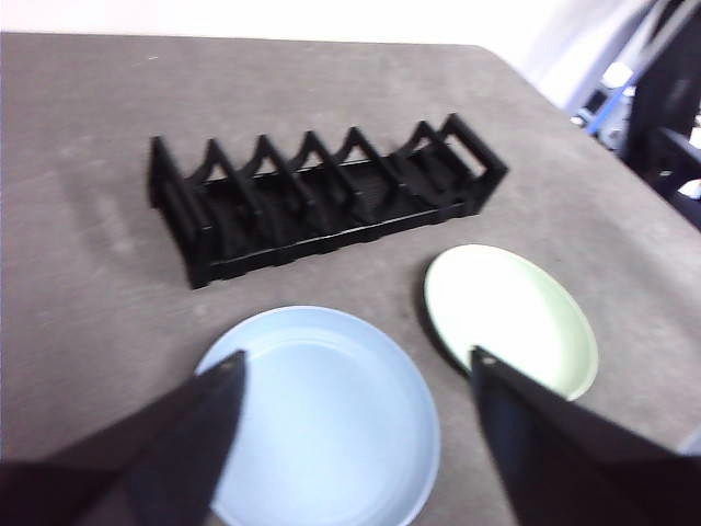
left/right distance from the fingertips to the blue plate at pixel (320, 414)
1: left 3cm 2: right 3cm
1
Vertical misalignment, gripper frame, to the blue plate at pixel (320, 414): how much and which way?
1: up 19cm 2: down 19cm
2
how much further does the gripper need to advance to be level with the blue plate at pixel (320, 414)
1: 22cm 2: 32cm
1
